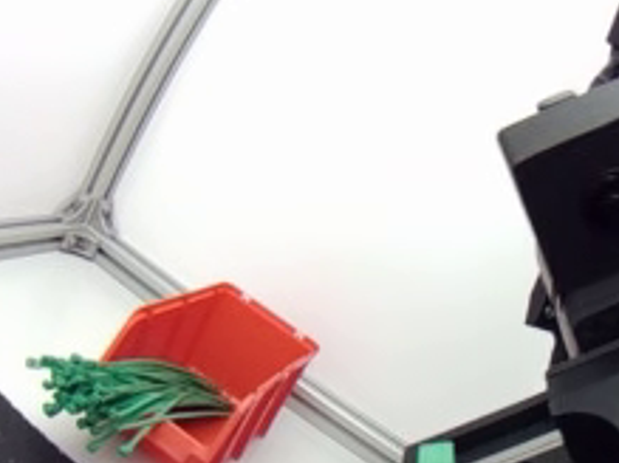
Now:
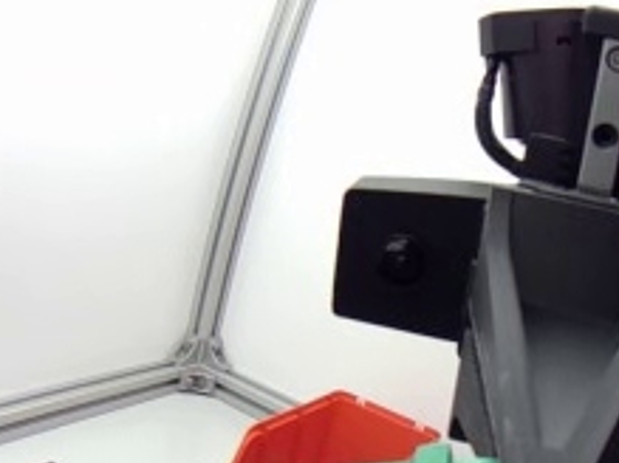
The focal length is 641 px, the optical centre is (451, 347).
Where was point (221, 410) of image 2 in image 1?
[99, 277]
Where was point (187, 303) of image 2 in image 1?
[86, 161]
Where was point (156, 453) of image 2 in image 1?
[29, 313]
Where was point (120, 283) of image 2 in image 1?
[26, 128]
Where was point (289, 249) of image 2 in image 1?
[204, 126]
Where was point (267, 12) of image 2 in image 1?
out of view
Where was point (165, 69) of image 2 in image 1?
out of view
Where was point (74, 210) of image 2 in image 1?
[0, 44]
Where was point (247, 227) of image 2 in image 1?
[166, 93]
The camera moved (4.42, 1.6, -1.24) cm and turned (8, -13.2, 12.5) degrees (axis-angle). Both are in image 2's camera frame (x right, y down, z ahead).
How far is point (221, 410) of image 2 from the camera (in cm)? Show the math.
Same point in image 1: (99, 277)
Lens distortion: too large to triangulate
Depth by eye ≈ 90.3 cm
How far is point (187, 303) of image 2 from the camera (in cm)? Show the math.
Same point in image 1: (86, 161)
Lens distortion: too large to triangulate
Depth by eye ≈ 92.8 cm
